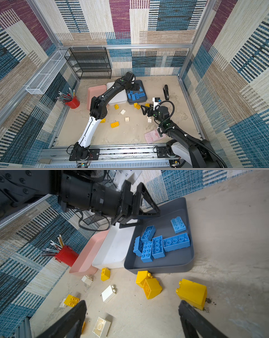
What side-to-side motion aligns the claw with the white brick at column 101, row 327? (in centimetres) Reply in plain English.
Best guess: 7.5 cm to the left.
Vertically, in the gripper's view, how far is the white brick at column 101, row 327 from the jaws' center line? (in centimetres) Reply in plain English.
I'd say 16.6 cm down.
How far should I advance the hand so its fingertips are level with the yellow brick at column 192, row 293? (in centimetres) Reply in plain English.
Looks like 5.3 cm.
